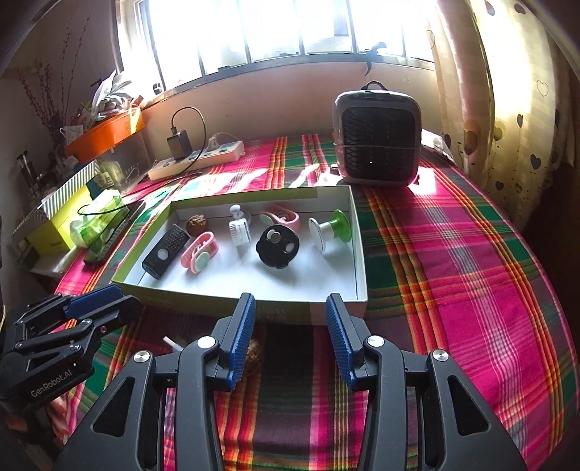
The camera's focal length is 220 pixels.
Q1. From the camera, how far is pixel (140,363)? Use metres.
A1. 0.060 metres

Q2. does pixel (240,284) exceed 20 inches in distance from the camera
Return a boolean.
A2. false

